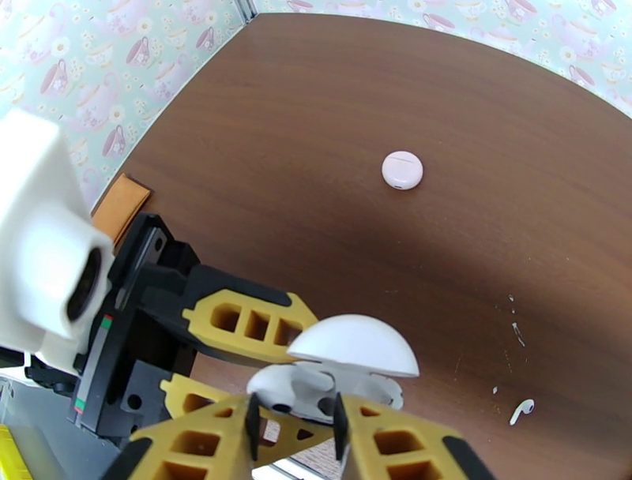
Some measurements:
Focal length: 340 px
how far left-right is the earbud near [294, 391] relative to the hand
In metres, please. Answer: left 0.005 meters
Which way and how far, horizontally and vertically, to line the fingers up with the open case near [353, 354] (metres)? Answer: right 0.014 meters and up 0.005 meters
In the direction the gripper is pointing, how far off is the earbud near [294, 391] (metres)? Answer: 0.010 meters
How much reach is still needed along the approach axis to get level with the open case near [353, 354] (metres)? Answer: 0.017 meters
